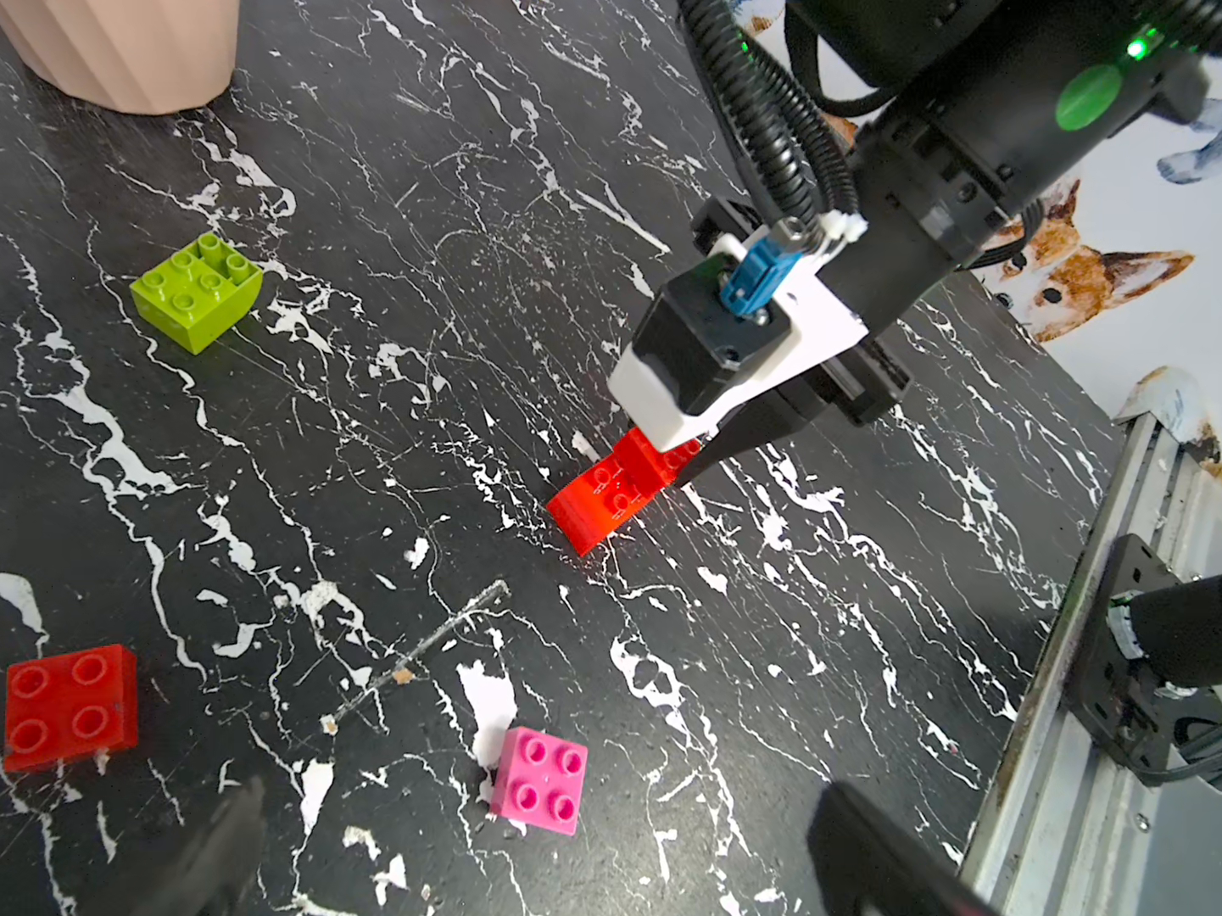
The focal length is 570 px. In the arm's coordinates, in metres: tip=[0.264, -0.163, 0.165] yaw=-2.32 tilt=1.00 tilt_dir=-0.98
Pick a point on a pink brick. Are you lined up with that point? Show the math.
Pink brick: at (538, 779)
Going straight down, the gripper lands at: (408, 818)
Gap right in the picture ≈ 0.047 m
Gap up in the picture ≈ 0.012 m
Picture right, in the arm's axes = (cos(yaw), sin(yaw)) = (cos(-2.32), sin(-2.32)) = (-0.681, -0.732)
Picture up, in the arm's axes = (-sin(yaw), cos(yaw)) = (0.732, -0.681)
Move = gap right × picture right + gap up × picture up = 0.047 × (-0.681, -0.732) + 0.012 × (0.732, -0.681) = (-0.023, -0.043) m
New position = tip + move = (0.264, -0.163) + (-0.023, -0.043) = (0.241, -0.206) m
Length of the move = √((-0.023)² + (-0.043)²) = 0.049 m
Lined up (within 0.02 m)? 0.049 ≥ 0.02, so no
